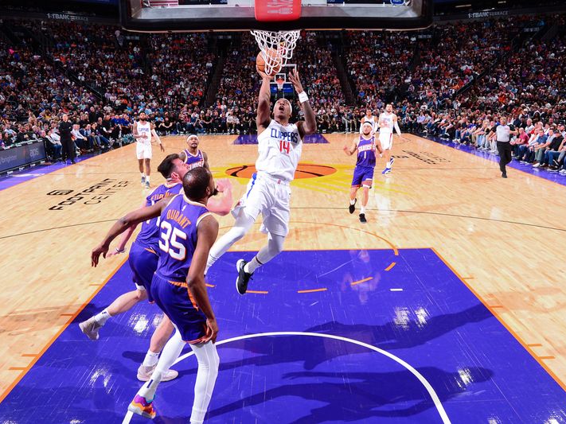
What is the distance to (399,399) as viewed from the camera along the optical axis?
397 cm

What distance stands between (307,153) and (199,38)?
20.9 metres

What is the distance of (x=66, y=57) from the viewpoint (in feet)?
104

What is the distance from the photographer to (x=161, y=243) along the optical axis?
3.46 m

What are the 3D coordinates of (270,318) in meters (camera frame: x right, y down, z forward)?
(-0.14, 1.16, 5.43)

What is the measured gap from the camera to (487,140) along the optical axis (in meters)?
19.4

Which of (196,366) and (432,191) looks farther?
(432,191)

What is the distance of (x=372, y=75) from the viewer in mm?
33230

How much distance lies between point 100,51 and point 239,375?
111 feet

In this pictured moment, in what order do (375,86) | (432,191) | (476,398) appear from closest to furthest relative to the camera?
(476,398) < (432,191) < (375,86)

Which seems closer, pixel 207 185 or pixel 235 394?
pixel 207 185

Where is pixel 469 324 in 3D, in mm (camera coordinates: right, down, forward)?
(1968, 1194, 5219)

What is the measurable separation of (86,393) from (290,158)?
9.99 feet

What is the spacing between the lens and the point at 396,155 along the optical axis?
739 inches

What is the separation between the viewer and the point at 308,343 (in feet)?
16.0

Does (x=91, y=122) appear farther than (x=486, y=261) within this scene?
Yes

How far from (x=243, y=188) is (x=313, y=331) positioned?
7.74 meters

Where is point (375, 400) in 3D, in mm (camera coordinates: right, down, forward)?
(739, 1509, 3966)

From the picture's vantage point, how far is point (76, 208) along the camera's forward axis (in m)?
10.7

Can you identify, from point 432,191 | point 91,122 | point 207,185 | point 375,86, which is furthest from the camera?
point 375,86

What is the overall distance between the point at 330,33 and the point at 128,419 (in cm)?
3558

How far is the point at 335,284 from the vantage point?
20.8ft

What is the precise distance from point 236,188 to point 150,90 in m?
22.1
